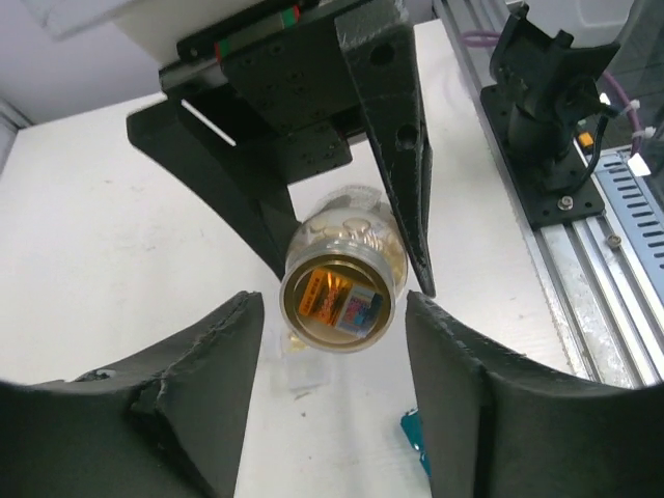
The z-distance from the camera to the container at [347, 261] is 13.6 cm.
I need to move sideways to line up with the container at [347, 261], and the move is 0.5 cm right.
